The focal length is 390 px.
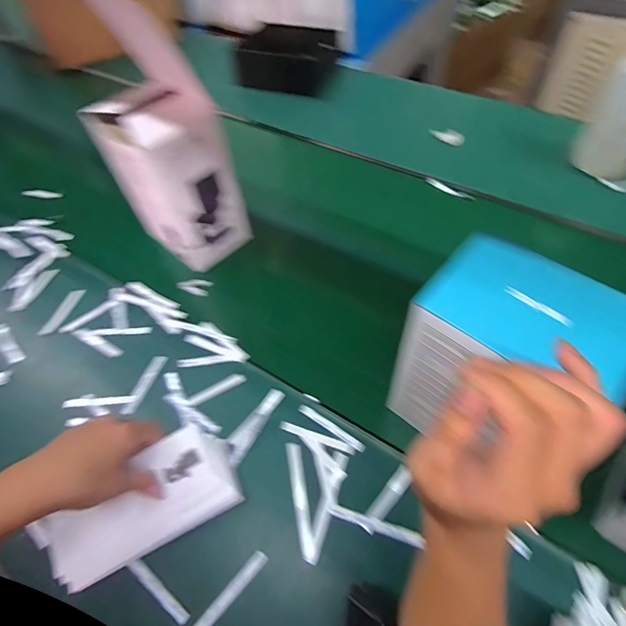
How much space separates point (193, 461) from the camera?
447 millimetres

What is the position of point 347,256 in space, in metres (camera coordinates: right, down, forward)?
(0.068, -0.113, 0.773)

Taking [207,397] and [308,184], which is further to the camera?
[308,184]

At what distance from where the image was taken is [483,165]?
929 mm

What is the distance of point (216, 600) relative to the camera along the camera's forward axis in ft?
1.32

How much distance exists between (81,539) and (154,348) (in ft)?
0.82

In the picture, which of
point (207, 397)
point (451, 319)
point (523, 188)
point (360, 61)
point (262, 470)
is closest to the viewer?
point (451, 319)

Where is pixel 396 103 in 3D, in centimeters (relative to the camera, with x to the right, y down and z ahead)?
(22.3, -55.6, 103.0)

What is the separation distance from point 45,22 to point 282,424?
128.1 centimetres

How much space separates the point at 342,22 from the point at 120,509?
1.39 metres

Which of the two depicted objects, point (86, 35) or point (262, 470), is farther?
point (86, 35)

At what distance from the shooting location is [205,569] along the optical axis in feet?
1.39

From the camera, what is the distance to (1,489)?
0.34m

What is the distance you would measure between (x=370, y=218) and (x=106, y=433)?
0.79 meters

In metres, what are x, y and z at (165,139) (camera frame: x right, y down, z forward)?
(-0.187, -0.221, 0.494)

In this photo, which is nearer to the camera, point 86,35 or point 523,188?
point 523,188

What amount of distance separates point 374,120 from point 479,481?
1066 millimetres

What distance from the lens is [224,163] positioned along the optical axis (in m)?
0.59

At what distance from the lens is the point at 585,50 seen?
142.9 centimetres

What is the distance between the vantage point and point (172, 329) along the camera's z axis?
59.3cm

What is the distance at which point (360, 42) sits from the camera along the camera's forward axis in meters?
1.40

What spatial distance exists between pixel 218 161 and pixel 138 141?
4.74 inches

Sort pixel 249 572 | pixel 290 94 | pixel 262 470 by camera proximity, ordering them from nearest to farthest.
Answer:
1. pixel 249 572
2. pixel 262 470
3. pixel 290 94
